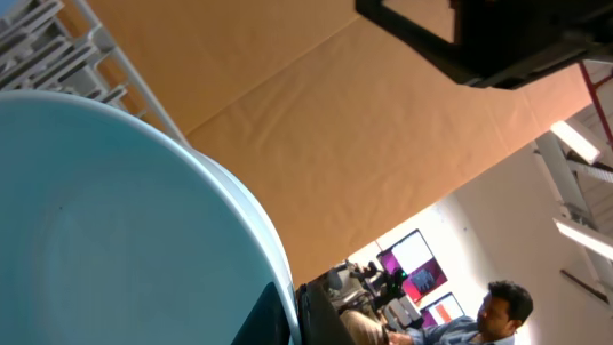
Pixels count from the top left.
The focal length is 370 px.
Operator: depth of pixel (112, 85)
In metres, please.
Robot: Estimated at 0.44 metres.
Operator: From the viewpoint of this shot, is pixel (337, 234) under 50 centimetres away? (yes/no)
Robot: no
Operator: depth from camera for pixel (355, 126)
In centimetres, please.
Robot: I'd estimate 73 centimetres.
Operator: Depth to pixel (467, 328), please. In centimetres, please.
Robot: 193 centimetres.
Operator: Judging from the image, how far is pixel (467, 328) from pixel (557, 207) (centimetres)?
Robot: It's about 231 centimetres.
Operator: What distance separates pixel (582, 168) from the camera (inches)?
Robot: Estimated at 126 inches.
